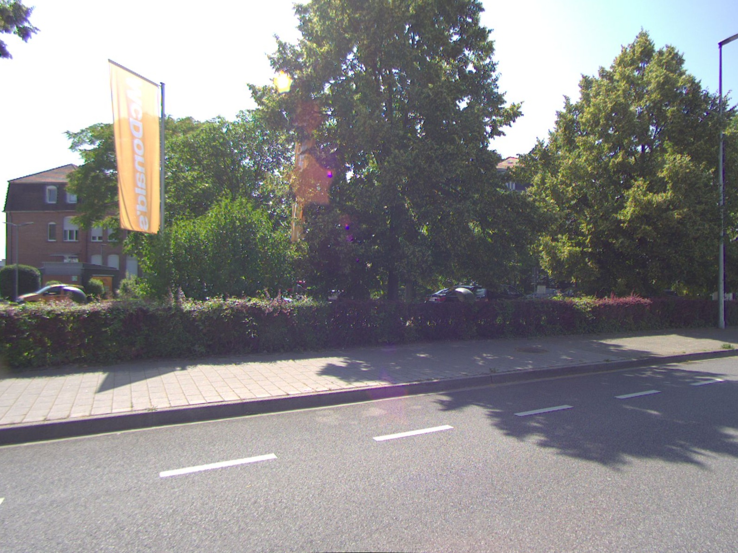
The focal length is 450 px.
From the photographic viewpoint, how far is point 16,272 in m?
30.1

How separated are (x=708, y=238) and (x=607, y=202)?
3.72m

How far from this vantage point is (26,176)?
2090 inches

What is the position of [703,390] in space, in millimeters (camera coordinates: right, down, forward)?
(4914, 1612, 6707)

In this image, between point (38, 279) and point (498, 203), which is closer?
point (498, 203)

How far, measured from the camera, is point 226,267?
9.64 m

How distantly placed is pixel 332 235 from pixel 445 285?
251 inches

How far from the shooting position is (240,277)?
1215cm

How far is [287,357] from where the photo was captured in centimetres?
794

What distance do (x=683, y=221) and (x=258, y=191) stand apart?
48.9 feet

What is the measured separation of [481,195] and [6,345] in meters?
11.7

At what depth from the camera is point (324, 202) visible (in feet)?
39.5

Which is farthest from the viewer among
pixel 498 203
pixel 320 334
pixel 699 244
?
pixel 699 244

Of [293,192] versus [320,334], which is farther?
[293,192]

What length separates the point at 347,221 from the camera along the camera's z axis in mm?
11369

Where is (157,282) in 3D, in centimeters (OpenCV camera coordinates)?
(-452, 13, 964)

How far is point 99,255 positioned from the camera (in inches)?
1692

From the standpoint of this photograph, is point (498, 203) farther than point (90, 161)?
No

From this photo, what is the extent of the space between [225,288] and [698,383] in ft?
28.3

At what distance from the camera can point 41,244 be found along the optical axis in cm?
5243

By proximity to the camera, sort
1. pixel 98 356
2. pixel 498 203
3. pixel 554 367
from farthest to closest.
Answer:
pixel 498 203 → pixel 554 367 → pixel 98 356

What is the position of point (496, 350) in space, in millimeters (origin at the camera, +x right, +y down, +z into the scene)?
(2633, 1487, 9418)

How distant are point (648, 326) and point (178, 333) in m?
14.4
